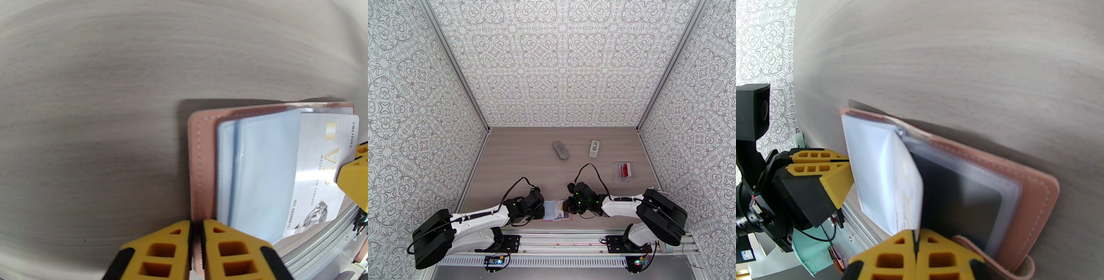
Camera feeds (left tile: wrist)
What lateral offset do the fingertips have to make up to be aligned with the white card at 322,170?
87 mm right
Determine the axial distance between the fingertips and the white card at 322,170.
roughly 24 mm
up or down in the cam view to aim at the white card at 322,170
up
